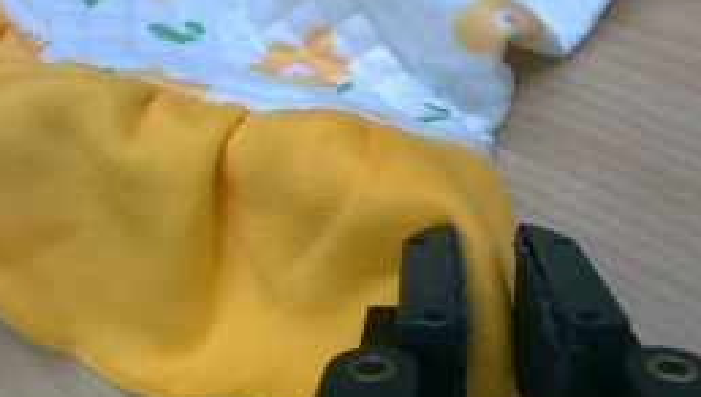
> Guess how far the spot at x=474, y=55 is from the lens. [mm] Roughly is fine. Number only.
144
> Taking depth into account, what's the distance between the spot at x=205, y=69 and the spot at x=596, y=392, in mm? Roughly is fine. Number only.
124
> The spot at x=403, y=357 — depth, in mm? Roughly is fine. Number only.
69
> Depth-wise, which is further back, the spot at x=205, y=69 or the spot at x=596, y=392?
spot at x=205, y=69
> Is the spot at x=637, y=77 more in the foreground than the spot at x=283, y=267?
Nope
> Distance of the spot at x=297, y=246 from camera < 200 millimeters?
Yep
